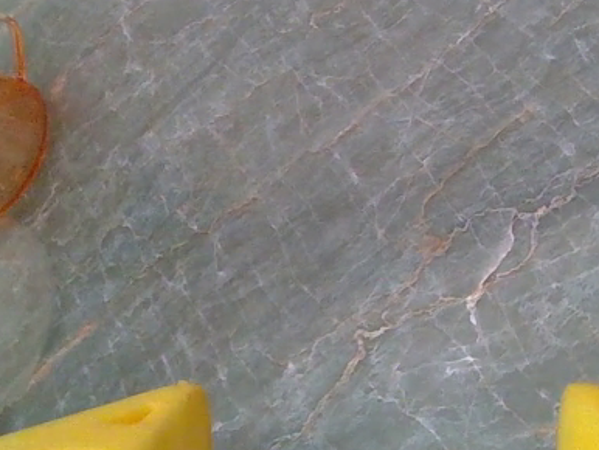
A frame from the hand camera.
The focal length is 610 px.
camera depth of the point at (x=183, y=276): 30.7 centimeters.
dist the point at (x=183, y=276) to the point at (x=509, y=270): 15.9 centimeters.
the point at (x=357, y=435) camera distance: 23.7 centimeters.
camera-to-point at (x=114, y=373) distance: 31.4 centimeters.
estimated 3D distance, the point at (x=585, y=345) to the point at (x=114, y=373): 22.1 centimeters.
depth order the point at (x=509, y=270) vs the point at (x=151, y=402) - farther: The point at (x=509, y=270).
